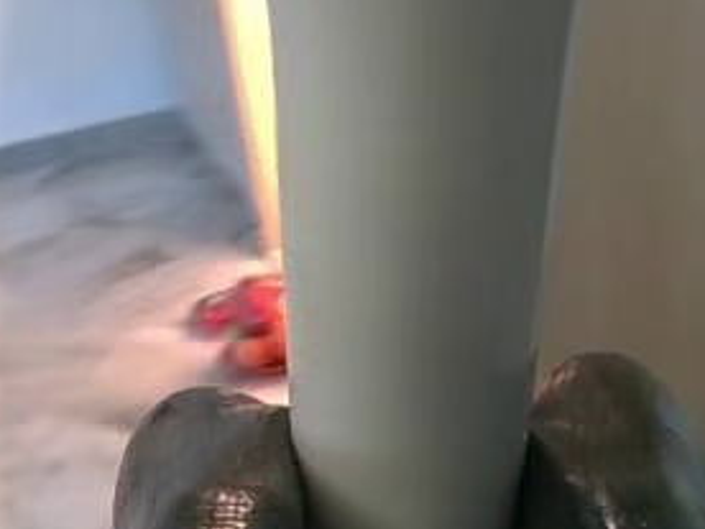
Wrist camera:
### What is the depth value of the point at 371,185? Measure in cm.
Close to 6.9cm.

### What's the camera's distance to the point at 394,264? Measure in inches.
2.8in from the camera.

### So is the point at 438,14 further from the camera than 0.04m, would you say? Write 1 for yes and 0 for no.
1

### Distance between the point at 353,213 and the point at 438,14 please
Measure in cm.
Close to 1.4cm.

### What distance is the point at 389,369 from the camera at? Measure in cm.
7.5cm, roughly.

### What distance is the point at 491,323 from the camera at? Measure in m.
It's about 0.076m away.

